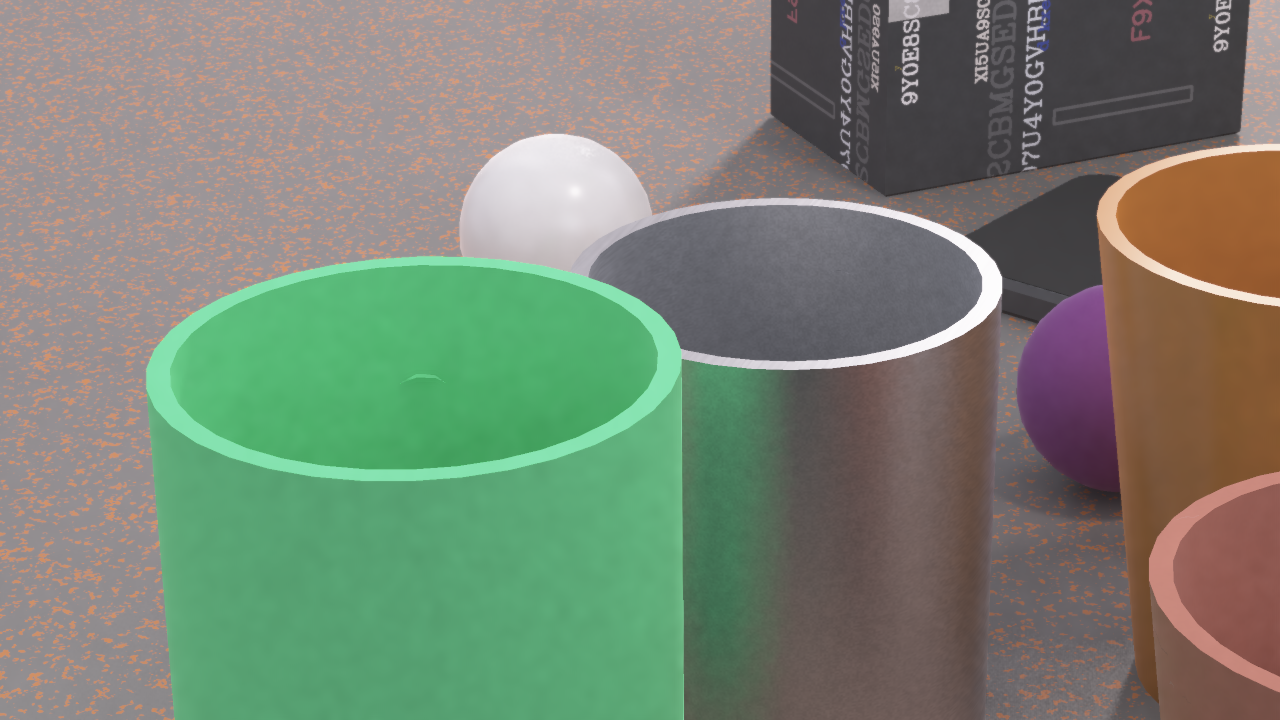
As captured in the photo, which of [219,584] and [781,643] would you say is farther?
[781,643]

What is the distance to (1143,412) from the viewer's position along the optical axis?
0.499 m

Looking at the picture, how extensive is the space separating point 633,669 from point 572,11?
0.481m

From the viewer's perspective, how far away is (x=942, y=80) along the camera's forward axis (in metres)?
0.726

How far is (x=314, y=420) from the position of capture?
434mm

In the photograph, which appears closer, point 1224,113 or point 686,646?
point 686,646

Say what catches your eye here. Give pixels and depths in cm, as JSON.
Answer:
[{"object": "mug", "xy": [428, 550], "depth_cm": 37.4}]

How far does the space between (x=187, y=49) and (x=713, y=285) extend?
0.346 m

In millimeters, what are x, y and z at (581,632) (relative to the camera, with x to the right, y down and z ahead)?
(-7, 33, 387)

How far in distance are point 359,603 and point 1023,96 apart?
1.282ft

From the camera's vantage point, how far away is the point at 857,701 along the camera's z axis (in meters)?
0.485

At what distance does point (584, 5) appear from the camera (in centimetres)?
86.3

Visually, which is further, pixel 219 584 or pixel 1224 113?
pixel 1224 113

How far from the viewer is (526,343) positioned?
1.413 ft

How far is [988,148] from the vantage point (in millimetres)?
738

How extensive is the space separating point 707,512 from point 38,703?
0.130 metres

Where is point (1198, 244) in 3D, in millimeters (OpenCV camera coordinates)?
(94, -19, 530)

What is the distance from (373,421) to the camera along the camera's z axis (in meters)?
0.437
